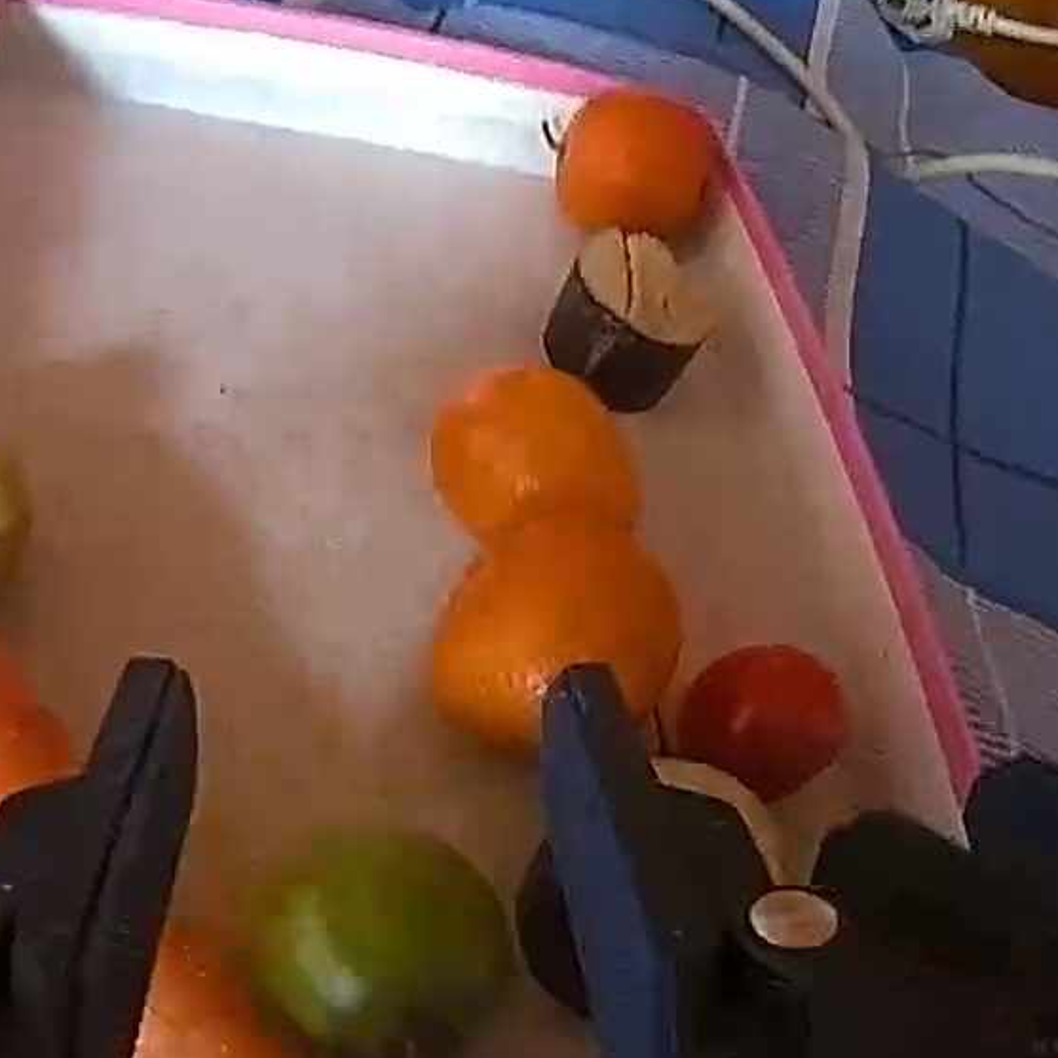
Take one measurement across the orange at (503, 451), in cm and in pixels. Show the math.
True size ≈ 3.4 cm
Opposite edges: (430, 458), (625, 440)
Apparent size = √((625 - 430)² + (458 - 440)²) = 196 px
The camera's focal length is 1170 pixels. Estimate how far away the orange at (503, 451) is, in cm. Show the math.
Depth = focal length · true size / apparent size = 1170 · 3.4 / 196 = 20.3 cm
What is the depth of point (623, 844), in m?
0.086
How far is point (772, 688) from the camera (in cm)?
17.5
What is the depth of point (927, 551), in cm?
25.0
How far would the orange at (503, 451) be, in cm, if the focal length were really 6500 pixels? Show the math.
Depth = focal length · true size / apparent size = 6500 · 3.4 / 196 = 112.8 cm
